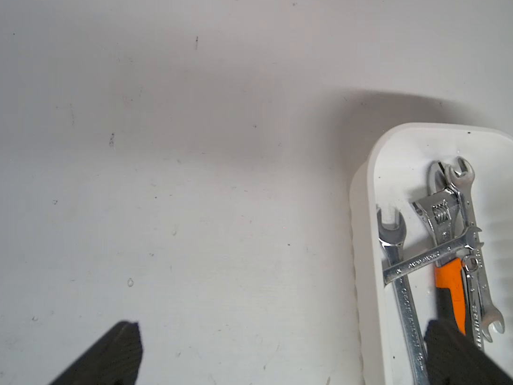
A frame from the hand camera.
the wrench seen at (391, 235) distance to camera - 29.4 cm
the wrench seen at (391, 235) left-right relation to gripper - right
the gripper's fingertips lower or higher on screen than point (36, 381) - higher
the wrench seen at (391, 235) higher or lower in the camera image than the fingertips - higher
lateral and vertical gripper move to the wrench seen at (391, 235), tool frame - right: 9.9 cm and down: 10.8 cm
